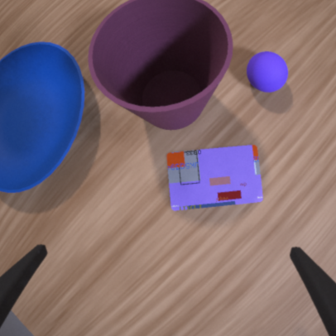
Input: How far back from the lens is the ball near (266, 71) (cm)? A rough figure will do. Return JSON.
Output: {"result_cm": 20}
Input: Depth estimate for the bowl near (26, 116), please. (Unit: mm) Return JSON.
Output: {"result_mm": 257}
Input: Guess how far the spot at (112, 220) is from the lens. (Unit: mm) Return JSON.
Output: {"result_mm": 240}
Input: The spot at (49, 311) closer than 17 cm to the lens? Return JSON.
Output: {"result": false}
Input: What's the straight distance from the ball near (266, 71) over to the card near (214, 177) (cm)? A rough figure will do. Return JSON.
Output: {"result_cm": 11}
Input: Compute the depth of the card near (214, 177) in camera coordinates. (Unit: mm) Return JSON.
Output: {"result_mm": 232}
